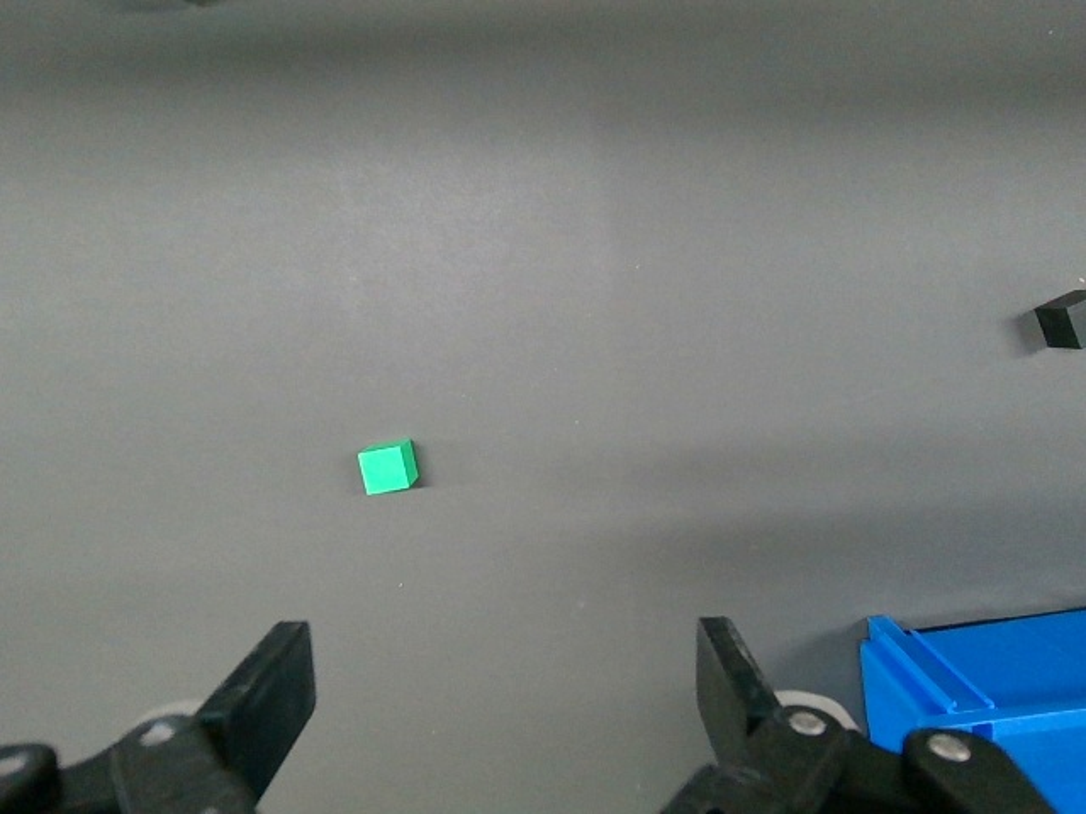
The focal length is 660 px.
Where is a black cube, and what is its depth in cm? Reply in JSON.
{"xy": [1059, 321], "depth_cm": 51.7}
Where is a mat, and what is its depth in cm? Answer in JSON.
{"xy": [509, 340], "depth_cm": 54.9}
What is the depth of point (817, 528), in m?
0.56
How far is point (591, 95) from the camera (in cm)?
52.0
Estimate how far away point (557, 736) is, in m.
0.60
